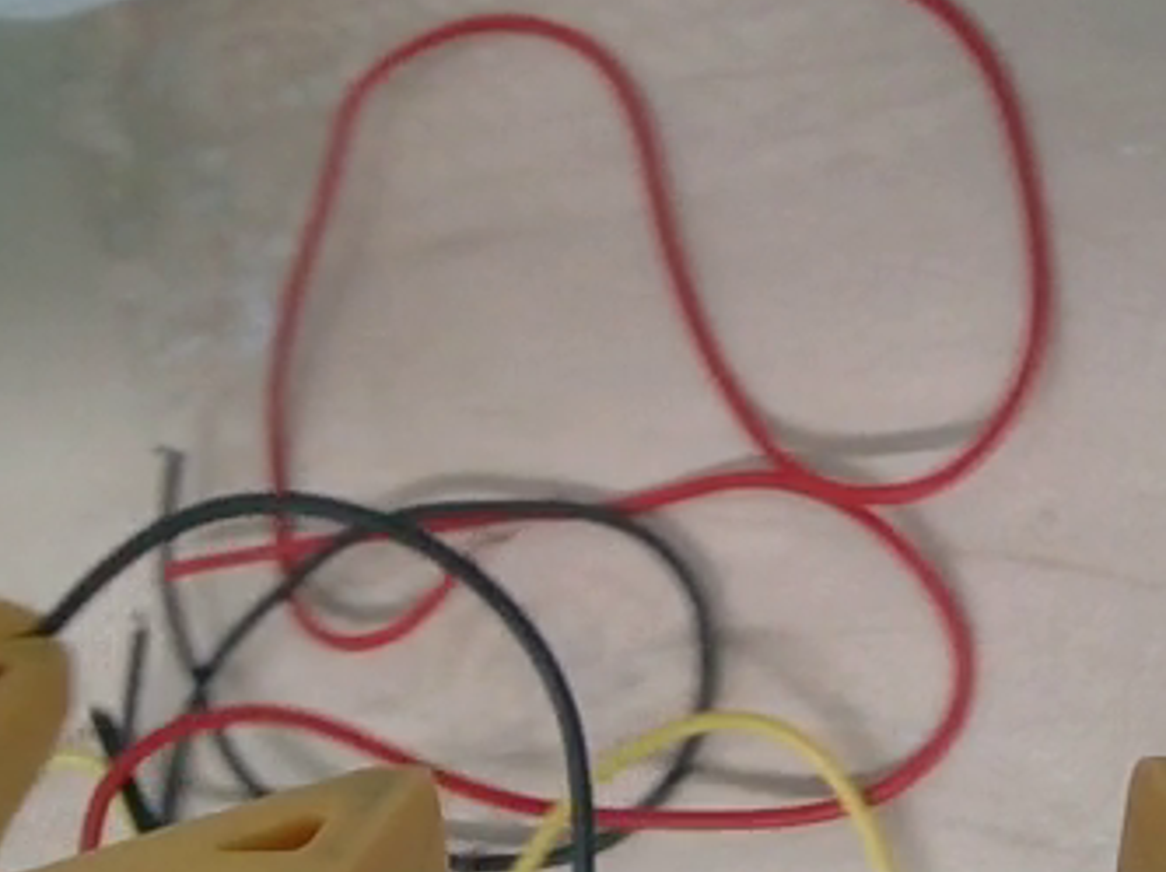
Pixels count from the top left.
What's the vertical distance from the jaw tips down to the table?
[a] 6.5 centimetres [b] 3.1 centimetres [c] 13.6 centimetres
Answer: c
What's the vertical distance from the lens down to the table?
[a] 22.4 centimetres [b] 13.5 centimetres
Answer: a
